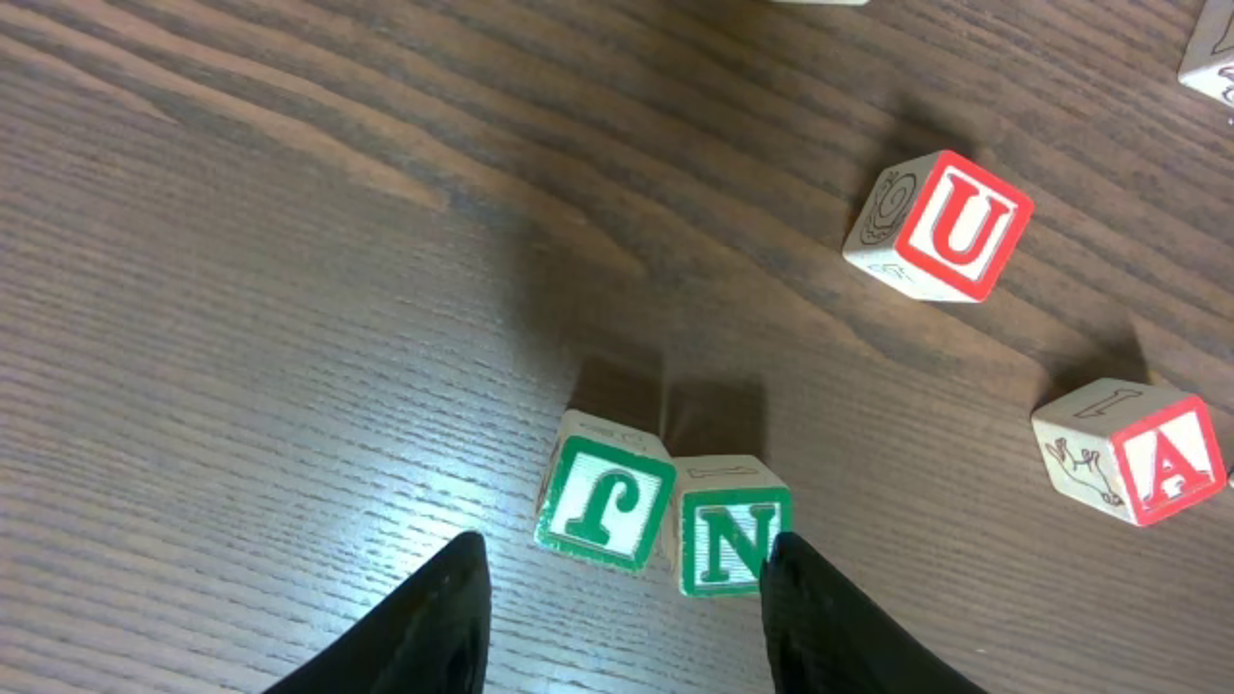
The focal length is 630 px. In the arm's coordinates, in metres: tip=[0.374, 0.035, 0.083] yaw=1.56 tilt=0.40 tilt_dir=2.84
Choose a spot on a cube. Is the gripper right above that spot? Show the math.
Cube: pixel (606, 490)
Where the gripper would land: (586, 465)
Offset right in the picture ≈ 0.005 m
Offset up in the picture ≈ -0.007 m
Picture right, in the arm's axes = (cos(yaw), sin(yaw)) = (cos(1.56), sin(1.56)) = (0.011, 1.000)
Picture up, in the arm's axes = (-sin(yaw), cos(yaw)) = (-1.000, 0.011)
Move = offset right * picture right + offset up * picture up = 0.005 * (0.011, 1.000) + (-0.007) * (-1.000, 0.011) = (0.007, 0.005) m
Goal = tip + move = (0.374, 0.035) + (0.007, 0.005) = (0.381, 0.040) m
Length of the move = sqrt(0.007^2 + 0.005^2) = 0.009 m
Lined up (within 0.02 m)? 0.009 < 0.02, so yes
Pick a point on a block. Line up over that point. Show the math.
Block: pixel (932, 241)
Where the gripper would land: (586, 465)
Offset right in the picture ≈ 0.088 m
Offset up in the picture ≈ 0.057 m
Picture right, in the arm's axes = (cos(yaw), sin(yaw)) = (cos(1.56), sin(1.56)) = (0.011, 1.000)
Picture up, in the arm's axes = (-sin(yaw), cos(yaw)) = (-1.000, 0.011)
Move = offset right * picture right + offset up * picture up = 0.088 * (0.011, 1.000) + 0.057 * (-1.000, 0.011) = (-0.056, 0.089) m
Goal = tip + move = (0.374, 0.035) + (-0.056, 0.089) = (0.318, 0.124) m
Length of the move = sqrt((-0.056)^2 + 0.089^2) = 0.105 m
Lined up already (within 0.02 m)? 0.105 >= 0.02, so no
